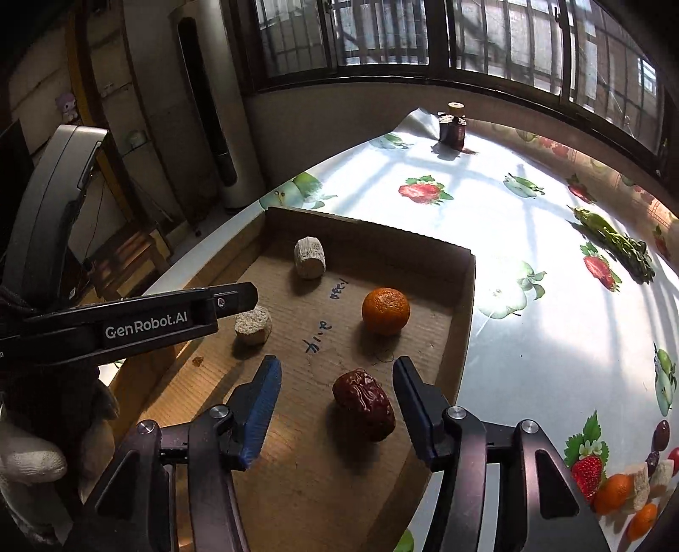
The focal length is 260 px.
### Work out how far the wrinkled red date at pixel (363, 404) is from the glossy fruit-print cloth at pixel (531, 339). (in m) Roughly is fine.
0.15m

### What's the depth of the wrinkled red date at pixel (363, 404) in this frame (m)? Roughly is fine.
0.13m

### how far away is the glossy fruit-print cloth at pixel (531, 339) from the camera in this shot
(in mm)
163mm

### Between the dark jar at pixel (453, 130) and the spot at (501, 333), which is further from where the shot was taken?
The dark jar at pixel (453, 130)

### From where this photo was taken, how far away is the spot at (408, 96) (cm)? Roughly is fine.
93cm

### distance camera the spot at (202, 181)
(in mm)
1656mm

